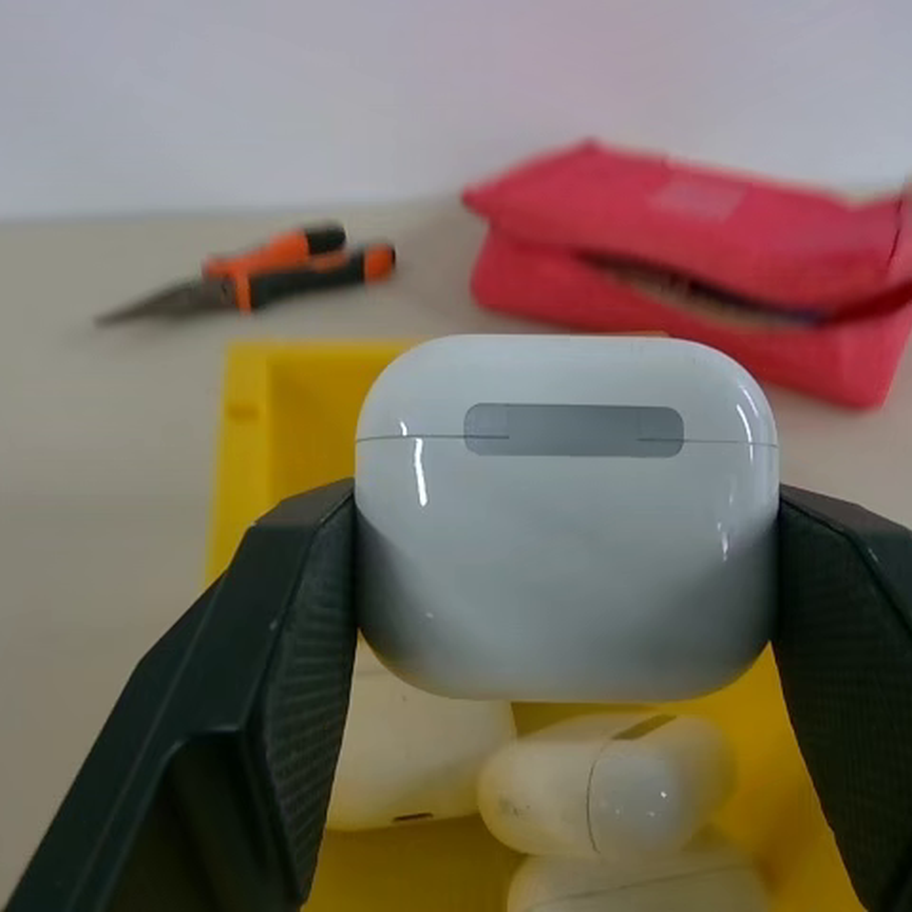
[request] Can you estimate how long the lid at [506, 394] is? A rough figure will do. Spell it out.
[reply] forty-seven millimetres
[request] In the real world, how wide is the white case at [570, 493]? A rough figure will do. Spell it out.
[reply] forty-nine millimetres
[request] So how far away from us is the lid at [506, 394] in this picture? A rough figure will do. Spell it out.
[reply] eighty-nine millimetres
